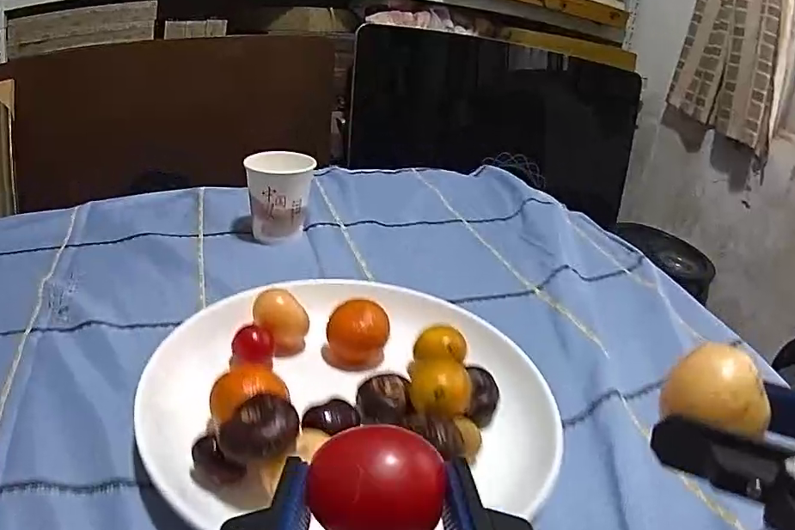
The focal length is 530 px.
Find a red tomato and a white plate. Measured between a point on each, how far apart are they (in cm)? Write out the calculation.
Red tomato: at (378, 486), depth ≈ 10.6 cm
White plate: at (176, 379), depth ≈ 32.1 cm
Difference across the image ≈ 12.7 cm
Depth difference = 32.1 - 10.6 = 21.5 cm
Distance = sqrt(difference across the image^2 + depth difference^2) = sqrt(12.7^2 + 21.5^2) = 25.0 cm
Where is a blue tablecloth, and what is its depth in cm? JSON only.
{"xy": [39, 379], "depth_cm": 33.1}
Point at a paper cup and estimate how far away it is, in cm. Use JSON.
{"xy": [279, 196], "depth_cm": 49.8}
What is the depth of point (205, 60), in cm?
111.5
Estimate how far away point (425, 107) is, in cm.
128.7
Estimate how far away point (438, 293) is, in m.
0.49
